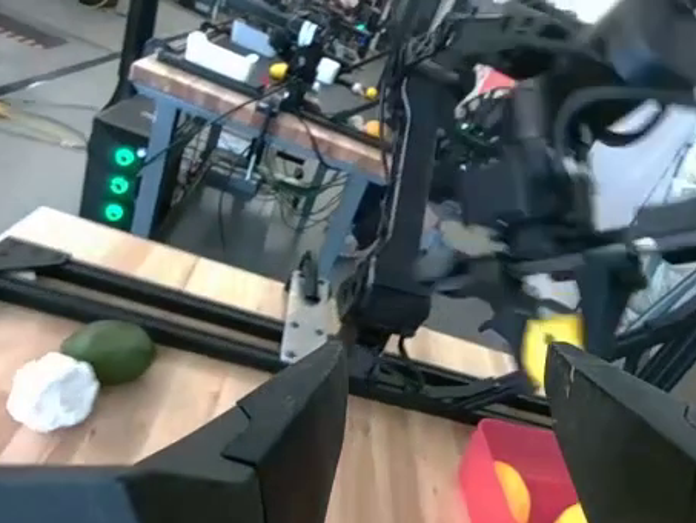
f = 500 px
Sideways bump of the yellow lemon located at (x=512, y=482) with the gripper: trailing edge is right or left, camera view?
left
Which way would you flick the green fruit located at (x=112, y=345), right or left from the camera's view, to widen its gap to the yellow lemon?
left
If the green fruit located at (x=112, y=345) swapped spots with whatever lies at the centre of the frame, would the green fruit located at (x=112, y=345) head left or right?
right
